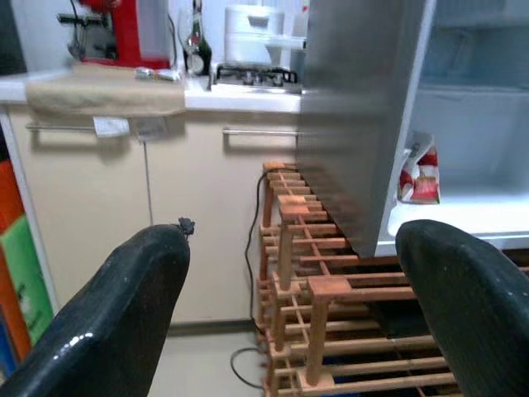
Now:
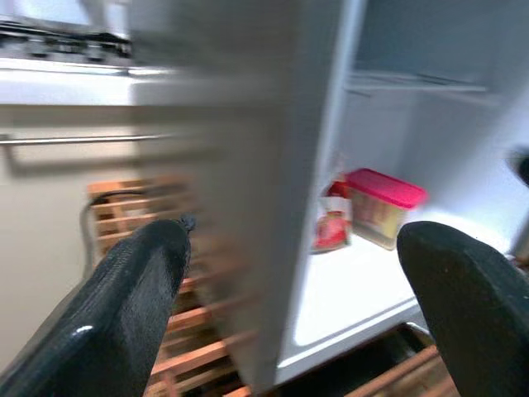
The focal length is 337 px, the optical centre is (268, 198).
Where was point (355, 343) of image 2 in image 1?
hidden
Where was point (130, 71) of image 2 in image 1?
[298, 91]
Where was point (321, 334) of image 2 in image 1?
hidden
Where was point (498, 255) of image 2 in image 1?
on the gripper
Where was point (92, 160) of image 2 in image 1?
[269, 147]
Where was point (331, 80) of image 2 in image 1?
[412, 84]
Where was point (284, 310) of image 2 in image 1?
[384, 205]
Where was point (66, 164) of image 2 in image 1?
[254, 148]
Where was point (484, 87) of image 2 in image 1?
out of view
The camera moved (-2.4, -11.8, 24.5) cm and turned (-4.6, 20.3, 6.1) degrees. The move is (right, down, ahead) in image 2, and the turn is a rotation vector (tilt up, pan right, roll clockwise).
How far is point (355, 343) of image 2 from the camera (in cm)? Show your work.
Match in image 1: hidden, so can't triangulate
Depth by eye: about 31.0 cm
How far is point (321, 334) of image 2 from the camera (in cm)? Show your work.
Match in image 1: hidden, so can't triangulate
Depth by eye: about 29.0 cm
